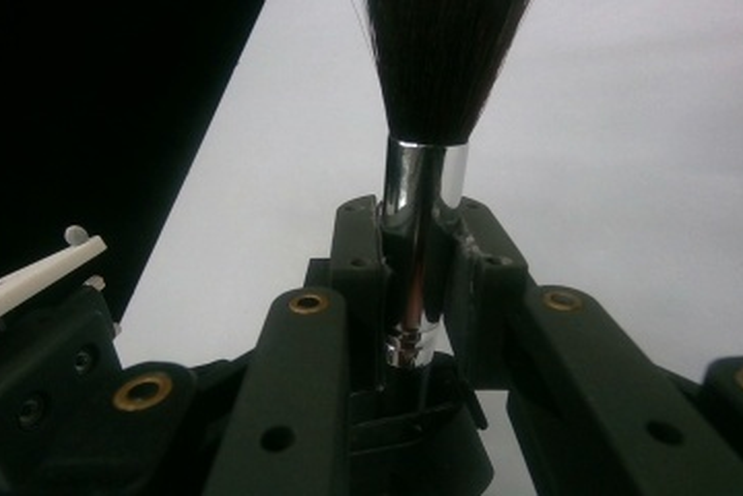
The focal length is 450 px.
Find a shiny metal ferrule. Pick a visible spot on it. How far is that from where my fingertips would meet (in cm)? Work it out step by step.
Where the fingertips would meet: pixel (412, 282), depth ~ 11.2 cm
Shiny metal ferrule: pixel (424, 176), depth ~ 8.8 cm
Forward = object depth - fingertip depth = 8.8 - 11.2 = -2.4 cm
Right of the fingertips ~ 0.0 cm
Down from the fingertips ~ -2.2 cm
Distance = sqrt(forward**2 + right**2 + down**2) = sqrt((-2.4)**2 + 0.0**2 + (-2.2)**2) = 3.3 cm
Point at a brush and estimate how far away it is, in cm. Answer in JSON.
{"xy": [440, 40], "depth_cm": 7.0}
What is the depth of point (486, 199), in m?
0.215
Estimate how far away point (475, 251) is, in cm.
8.3
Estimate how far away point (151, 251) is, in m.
0.442
